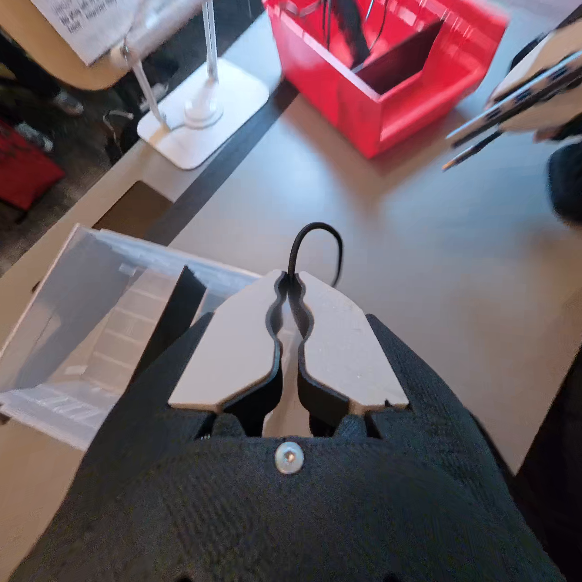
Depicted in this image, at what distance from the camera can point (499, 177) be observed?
38.1 cm

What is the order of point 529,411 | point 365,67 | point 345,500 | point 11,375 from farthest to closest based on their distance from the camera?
point 365,67
point 529,411
point 11,375
point 345,500

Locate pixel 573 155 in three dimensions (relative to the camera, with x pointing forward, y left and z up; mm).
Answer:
(360, -417, 200)

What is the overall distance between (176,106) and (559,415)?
756 millimetres

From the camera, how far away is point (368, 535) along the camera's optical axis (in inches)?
1.59

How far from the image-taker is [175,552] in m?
0.04

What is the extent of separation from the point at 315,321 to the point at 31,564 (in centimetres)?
8.0

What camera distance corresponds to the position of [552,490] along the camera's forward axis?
0.910 feet

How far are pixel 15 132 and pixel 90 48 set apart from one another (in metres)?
1.47

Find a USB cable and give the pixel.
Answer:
(315, 225)

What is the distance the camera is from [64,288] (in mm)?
305

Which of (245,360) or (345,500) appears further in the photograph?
(245,360)

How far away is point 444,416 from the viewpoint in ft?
0.20

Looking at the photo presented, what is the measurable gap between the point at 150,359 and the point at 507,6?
86.3 cm

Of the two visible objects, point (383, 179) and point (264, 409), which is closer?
point (264, 409)

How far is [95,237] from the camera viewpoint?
1.047ft

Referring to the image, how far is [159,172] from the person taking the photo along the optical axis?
1.437ft

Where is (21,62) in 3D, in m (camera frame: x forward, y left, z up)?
(1.265, 1.396, 1.185)
